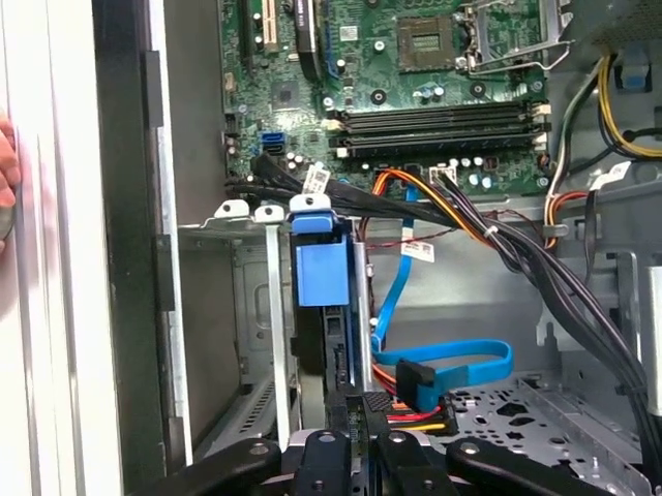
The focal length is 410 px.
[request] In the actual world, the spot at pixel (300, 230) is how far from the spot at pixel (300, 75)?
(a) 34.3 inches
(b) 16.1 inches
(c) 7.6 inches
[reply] (c)
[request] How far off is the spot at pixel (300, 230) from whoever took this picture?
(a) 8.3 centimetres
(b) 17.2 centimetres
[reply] (b)
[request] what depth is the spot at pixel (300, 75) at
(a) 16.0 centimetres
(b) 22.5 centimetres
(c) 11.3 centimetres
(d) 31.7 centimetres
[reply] (d)
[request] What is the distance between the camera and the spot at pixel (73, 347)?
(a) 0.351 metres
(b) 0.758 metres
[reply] (a)
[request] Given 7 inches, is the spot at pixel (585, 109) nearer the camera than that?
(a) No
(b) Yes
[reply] (a)
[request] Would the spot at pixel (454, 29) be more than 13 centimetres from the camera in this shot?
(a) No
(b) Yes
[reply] (b)
